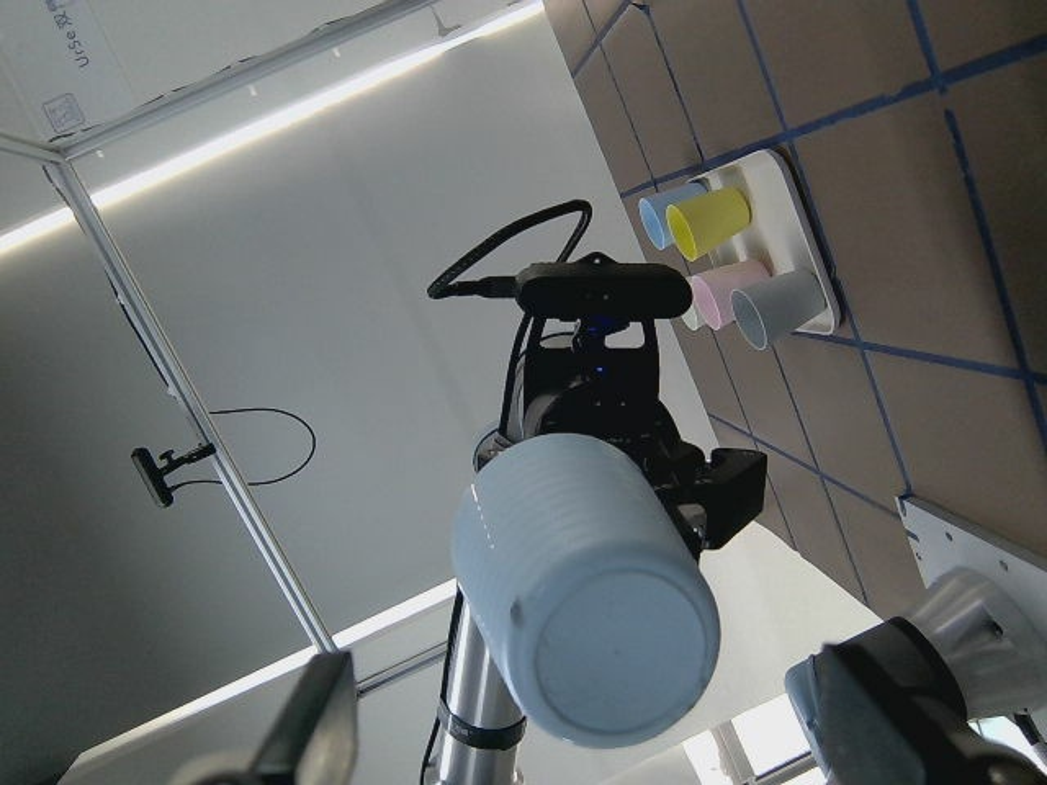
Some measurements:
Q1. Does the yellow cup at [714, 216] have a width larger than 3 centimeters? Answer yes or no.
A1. Yes

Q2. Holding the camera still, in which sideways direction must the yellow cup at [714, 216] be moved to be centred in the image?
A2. Left

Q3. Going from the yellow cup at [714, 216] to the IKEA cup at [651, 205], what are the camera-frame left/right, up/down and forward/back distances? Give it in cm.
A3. Left 6.2 centimeters / up 3.7 centimeters / forward 9.4 centimeters

